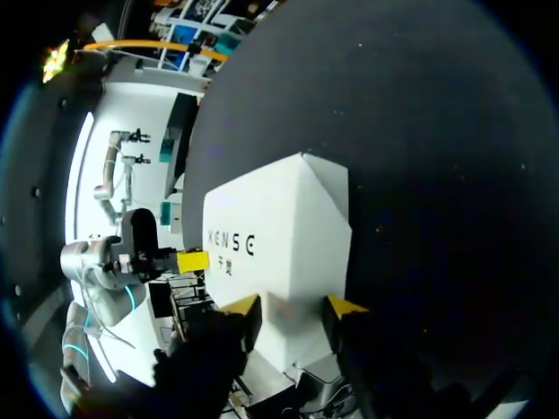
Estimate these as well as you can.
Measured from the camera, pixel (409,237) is 3.5 in away.
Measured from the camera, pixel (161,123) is 100.2 in away.
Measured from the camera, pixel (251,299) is 3.8 in away.
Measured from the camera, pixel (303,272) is 3.7 in away.
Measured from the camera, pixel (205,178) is 16.8 in away.
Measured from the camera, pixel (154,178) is 100.2 in away.
